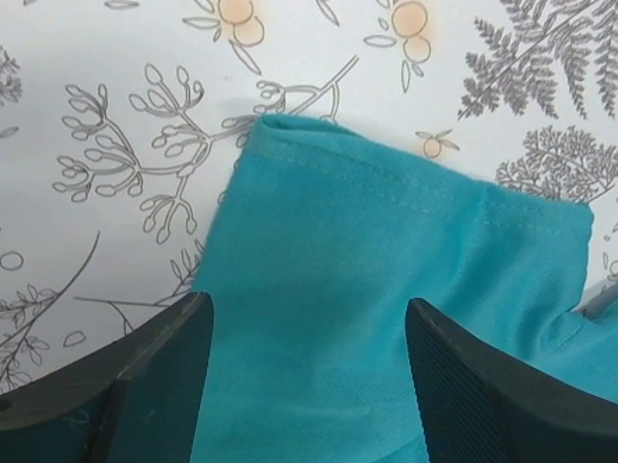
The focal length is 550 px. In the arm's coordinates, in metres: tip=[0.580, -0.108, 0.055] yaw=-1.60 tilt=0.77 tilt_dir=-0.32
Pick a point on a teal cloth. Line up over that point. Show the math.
Teal cloth: at (337, 227)
Going straight down, the gripper lands at: (279, 284)
Gap right in the picture: about 0.018 m
Gap up in the picture: about 0.019 m
Picture right, in the arm's axes = (cos(yaw), sin(yaw)) = (cos(-1.60), sin(-1.60)) = (-0.029, -1.000)
Picture up, in the arm's axes = (-sin(yaw), cos(yaw)) = (1.000, -0.029)
Move = gap right * picture right + gap up * picture up = 0.018 * (-0.029, -1.000) + 0.019 * (1.000, -0.029) = (0.018, -0.019) m
Goal = tip + move = (0.580, -0.108) + (0.018, -0.019) = (0.598, -0.127) m
Length of the move = sqrt(0.018^2 + (-0.019)^2) = 0.026 m
Lined up to begin with (within 0.02 m)? 0.026 >= 0.02, so no
